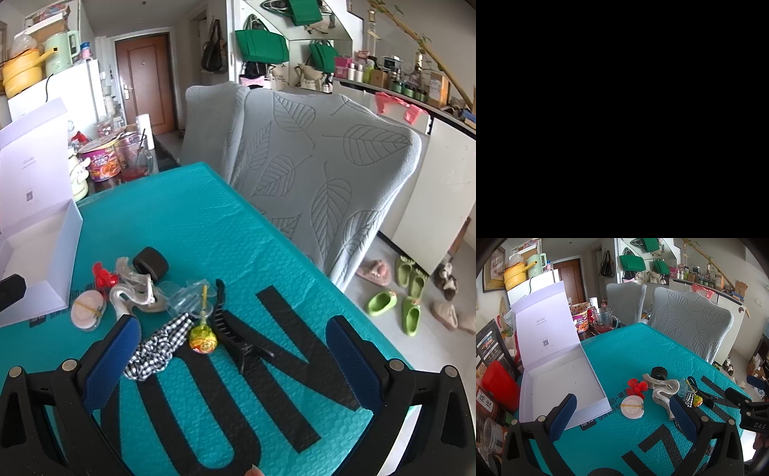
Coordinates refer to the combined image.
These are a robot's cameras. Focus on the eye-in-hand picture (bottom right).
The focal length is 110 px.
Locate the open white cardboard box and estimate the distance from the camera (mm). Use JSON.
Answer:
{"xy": [567, 379], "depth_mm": 301}

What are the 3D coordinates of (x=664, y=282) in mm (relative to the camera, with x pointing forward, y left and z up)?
(1881, -934, 1755)

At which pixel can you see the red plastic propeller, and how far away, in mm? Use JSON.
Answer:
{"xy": [637, 388], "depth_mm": 242}

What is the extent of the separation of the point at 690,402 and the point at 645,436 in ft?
0.403

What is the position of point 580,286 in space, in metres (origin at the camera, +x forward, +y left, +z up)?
(2.960, 1.378, 2.545)

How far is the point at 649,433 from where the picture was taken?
0.187 metres

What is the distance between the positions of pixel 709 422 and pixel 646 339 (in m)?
0.386

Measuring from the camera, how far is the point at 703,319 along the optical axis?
39.0 centimetres

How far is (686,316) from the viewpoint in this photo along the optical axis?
0.451 m

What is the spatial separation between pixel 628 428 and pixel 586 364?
0.228 m

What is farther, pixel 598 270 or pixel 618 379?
pixel 598 270

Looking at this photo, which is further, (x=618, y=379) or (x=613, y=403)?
(x=618, y=379)

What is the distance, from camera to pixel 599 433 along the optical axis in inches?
7.70

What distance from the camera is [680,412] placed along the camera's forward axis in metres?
0.078

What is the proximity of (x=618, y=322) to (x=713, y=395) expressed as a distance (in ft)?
1.383

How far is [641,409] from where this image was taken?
22.1cm

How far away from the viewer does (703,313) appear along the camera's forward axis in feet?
1.271

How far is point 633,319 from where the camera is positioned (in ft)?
2.502

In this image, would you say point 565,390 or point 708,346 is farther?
point 708,346
